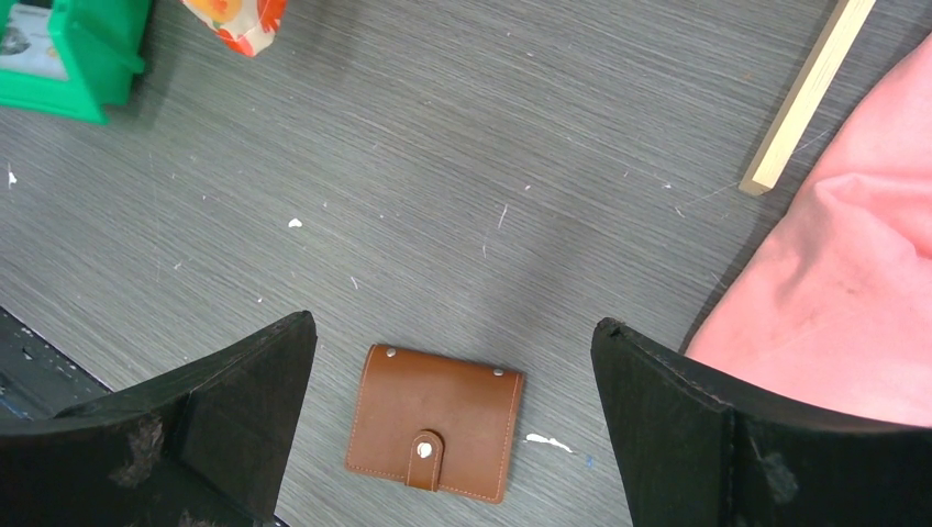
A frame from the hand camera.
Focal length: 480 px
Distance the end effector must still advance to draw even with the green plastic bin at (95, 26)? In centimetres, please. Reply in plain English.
Ignoring sideways offset, the green plastic bin at (95, 26) is ahead of the fingertips along the tool axis by 25.4 cm.
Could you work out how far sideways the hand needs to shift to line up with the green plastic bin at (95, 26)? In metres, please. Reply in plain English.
The off-center distance of the green plastic bin at (95, 26) from the gripper centerline is 0.247 m left.
